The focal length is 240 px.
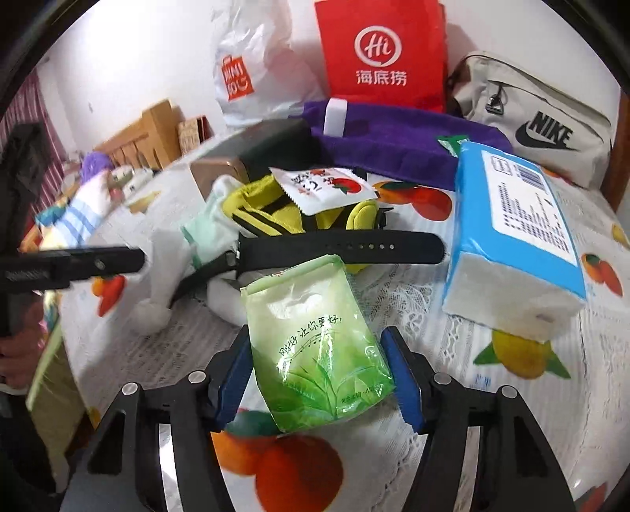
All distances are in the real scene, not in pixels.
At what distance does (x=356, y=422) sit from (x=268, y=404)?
0.152 ft

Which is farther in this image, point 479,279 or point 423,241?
point 423,241

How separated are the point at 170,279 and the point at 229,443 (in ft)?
0.41

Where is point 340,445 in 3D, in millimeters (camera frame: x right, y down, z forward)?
(10, 88, 96)

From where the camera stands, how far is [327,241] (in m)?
0.14

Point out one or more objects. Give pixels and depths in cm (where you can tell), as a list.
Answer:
- red-and-white sachet (323, 189): 15.7 cm
- white block (335, 114): 29.8 cm
- green tea-leaf pouch (319, 347): 10.1 cm
- desk (577, 407)

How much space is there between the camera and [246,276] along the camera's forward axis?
15.0 centimetres

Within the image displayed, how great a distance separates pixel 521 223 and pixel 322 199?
12.4 cm

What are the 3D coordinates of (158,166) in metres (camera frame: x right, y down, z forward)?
(-0.789, -0.496, 0.908)

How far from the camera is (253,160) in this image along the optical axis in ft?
0.64

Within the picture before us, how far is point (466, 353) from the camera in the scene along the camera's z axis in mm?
117

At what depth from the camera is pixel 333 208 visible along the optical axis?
153 mm

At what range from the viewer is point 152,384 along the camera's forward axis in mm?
124

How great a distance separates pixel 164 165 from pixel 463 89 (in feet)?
3.52

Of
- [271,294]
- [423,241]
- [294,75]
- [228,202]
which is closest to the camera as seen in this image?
[271,294]

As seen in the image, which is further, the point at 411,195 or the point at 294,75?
the point at 294,75

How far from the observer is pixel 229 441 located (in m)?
0.10

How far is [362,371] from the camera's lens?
3.71 inches
